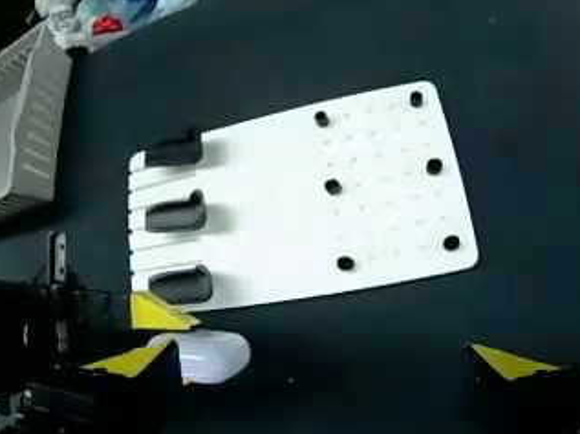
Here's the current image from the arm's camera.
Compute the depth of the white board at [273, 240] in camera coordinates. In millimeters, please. 307
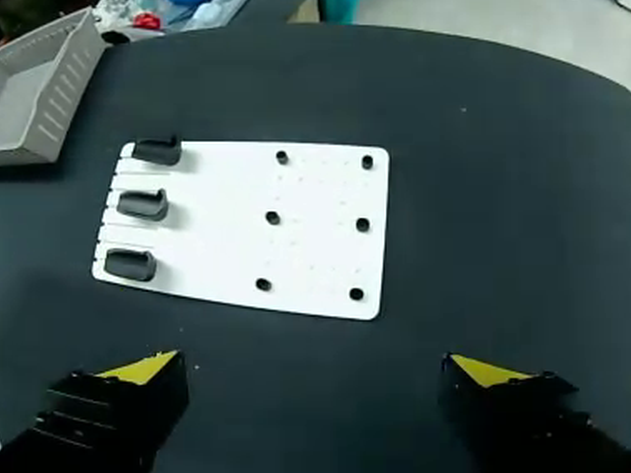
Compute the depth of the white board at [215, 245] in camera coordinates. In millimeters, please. 319
